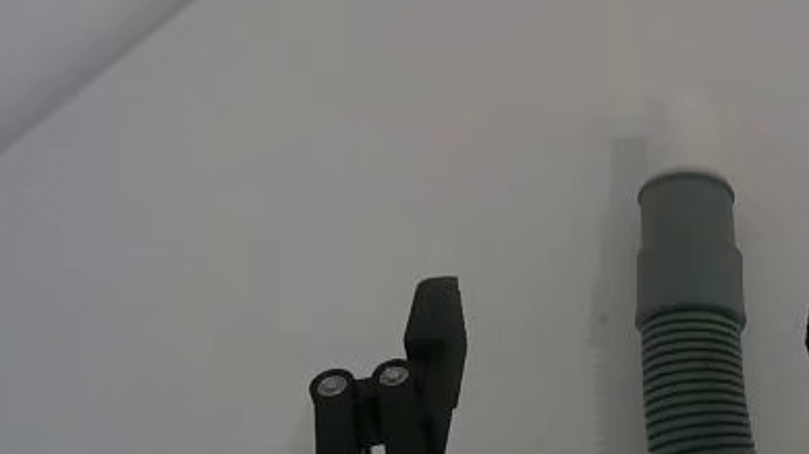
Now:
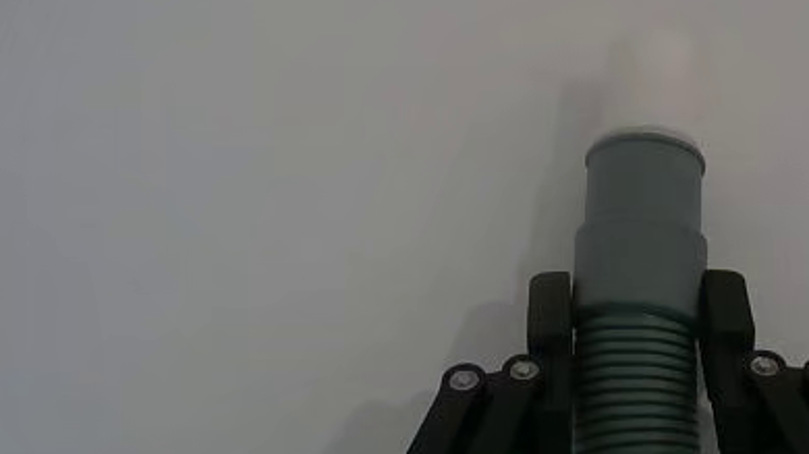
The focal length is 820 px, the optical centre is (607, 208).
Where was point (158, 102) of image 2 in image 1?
[241, 192]
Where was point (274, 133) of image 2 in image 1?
[336, 206]
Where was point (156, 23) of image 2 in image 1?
[233, 130]
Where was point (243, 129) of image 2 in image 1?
[311, 206]
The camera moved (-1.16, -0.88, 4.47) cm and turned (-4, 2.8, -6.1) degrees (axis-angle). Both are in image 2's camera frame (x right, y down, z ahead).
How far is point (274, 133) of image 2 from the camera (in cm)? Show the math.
In image 1: (336, 206)
Lens distortion: small
Without the rotation = (336, 206) rotated by (4, -2.8, 6.1) degrees = (295, 117)
Shift in x = 295 − 274 = 21 px
Pixels from centre = 295 − 607 = -312 px
Depth = (focal length × move right − pixels from centre × move ahead) / shift = (820 × (-1.16) − (-312) × 4.47) / 21 = (-951.2 − (-1394.64)) / 21 = 443.44 / 21 = 21.1 cm
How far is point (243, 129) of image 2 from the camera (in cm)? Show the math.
In image 1: (311, 206)
Lens distortion: small
Without the rotation = (311, 206) rotated by (4, -2.8, 6.1) degrees = (269, 114)
Shift in x = 269 − 243 = 26 px
Pixels from centre = 269 − 607 = -338 px
Depth = (focal length × move right − pixels from centre × move ahead) / shift = (820 × (-1.16) − (-338) × 4.47) / 26 = (-951.2 − (-1510.86)) / 26 = 559.66 / 26 = 21.5 cm
